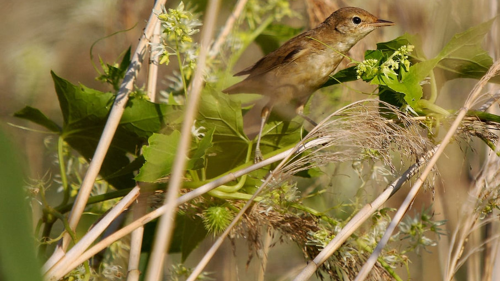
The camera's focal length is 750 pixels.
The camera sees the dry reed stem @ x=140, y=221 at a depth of 358 mm.
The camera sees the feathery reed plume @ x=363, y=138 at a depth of 344 mm.
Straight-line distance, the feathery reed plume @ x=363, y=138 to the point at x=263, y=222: 79 mm.
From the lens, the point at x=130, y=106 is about 374 mm away.
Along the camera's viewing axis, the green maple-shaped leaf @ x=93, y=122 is 390 mm out.
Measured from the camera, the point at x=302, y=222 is 384 mm away.
